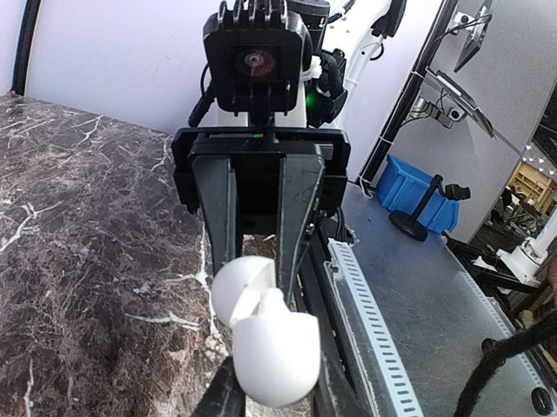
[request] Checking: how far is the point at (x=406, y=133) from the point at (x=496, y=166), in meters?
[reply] ~0.556 m.
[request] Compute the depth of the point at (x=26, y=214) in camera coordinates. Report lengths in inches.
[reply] ~10.6 in.
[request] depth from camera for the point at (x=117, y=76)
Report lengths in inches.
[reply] ~24.4 in.
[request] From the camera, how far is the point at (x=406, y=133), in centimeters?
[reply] ~92.4 cm.
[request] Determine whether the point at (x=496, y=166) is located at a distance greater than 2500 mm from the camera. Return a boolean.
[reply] False
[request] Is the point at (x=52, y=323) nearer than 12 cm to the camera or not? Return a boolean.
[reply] False
